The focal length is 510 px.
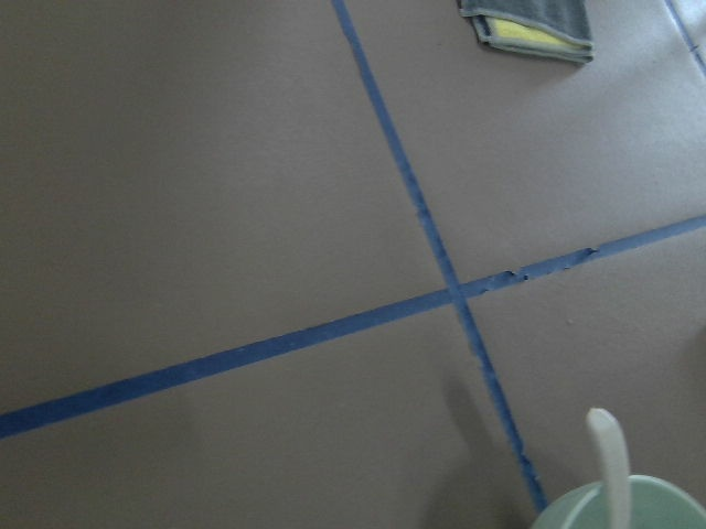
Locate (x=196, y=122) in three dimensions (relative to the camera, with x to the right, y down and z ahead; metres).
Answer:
(-0.090, -0.083, 0.295)

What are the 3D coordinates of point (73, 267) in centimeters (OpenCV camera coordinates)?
(-13.6, 0.0, 24.9)

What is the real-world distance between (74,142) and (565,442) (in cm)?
33.3

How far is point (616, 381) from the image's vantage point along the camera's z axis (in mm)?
352

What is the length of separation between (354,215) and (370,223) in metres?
0.01

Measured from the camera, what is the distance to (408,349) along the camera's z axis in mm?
301

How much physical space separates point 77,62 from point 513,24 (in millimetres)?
327

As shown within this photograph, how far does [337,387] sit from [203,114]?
17.4cm

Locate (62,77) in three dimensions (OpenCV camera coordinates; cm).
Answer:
(-15.6, -10.2, 27.4)

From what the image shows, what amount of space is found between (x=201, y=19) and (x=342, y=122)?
107 millimetres

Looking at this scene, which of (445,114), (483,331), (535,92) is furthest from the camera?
(535,92)

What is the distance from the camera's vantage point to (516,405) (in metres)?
0.32

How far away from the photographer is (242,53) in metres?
0.32

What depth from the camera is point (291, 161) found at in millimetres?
311

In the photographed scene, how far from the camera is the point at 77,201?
258mm

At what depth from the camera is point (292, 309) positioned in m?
0.28

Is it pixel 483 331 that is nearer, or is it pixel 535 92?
pixel 483 331

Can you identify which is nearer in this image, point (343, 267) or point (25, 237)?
point (25, 237)

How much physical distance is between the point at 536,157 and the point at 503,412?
0.641 ft

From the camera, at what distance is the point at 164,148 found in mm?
284

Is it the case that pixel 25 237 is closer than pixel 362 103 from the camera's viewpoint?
Yes

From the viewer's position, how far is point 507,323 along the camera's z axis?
33.3 centimetres

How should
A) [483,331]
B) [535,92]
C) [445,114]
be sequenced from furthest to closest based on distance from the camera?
[535,92], [445,114], [483,331]
